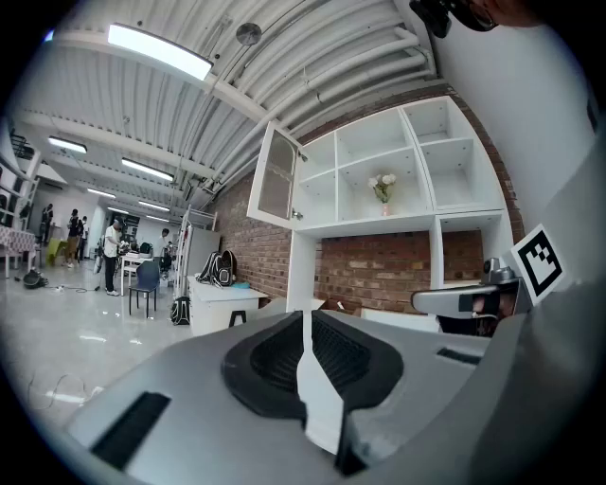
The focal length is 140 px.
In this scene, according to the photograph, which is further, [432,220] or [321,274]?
[321,274]

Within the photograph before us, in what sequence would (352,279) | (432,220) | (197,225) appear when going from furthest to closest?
(197,225) > (352,279) > (432,220)

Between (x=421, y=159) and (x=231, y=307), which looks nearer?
(x=421, y=159)

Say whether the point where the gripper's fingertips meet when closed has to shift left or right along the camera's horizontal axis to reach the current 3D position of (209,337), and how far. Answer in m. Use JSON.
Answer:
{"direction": "left", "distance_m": 0.056}

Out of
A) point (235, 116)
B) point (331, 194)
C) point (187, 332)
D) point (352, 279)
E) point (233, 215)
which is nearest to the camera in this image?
point (352, 279)

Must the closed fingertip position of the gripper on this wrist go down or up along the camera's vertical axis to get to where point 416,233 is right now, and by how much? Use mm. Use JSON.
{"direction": "up", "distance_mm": 93}

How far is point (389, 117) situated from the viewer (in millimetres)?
594

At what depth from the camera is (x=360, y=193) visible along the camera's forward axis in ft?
2.83

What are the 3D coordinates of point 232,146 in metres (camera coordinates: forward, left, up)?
(2.058, 1.228, 1.630)

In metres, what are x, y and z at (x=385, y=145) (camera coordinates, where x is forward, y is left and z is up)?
(0.779, -0.551, 0.641)

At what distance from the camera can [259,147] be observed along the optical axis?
1.67 meters

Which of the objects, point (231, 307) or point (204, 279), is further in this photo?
point (204, 279)

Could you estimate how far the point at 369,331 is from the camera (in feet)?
0.22

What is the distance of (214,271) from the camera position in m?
1.39

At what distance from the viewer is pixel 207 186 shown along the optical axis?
2.69 meters

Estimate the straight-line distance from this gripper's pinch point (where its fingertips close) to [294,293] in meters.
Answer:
0.75

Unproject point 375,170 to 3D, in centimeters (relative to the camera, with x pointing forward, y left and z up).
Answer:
(67.7, -38.5, 38.0)

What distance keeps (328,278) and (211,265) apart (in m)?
1.29

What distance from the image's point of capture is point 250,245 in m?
1.74

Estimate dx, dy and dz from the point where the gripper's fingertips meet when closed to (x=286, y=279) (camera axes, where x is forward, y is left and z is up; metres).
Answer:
(1.134, 0.162, -0.298)

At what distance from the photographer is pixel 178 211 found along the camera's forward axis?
3.66 m

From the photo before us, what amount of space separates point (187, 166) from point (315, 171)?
113.57 inches

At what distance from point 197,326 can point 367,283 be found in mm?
1642

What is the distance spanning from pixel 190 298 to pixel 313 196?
1880 mm

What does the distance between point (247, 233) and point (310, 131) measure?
1.50m

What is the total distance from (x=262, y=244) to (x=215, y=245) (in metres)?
1.35

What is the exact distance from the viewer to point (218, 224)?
281.6 cm
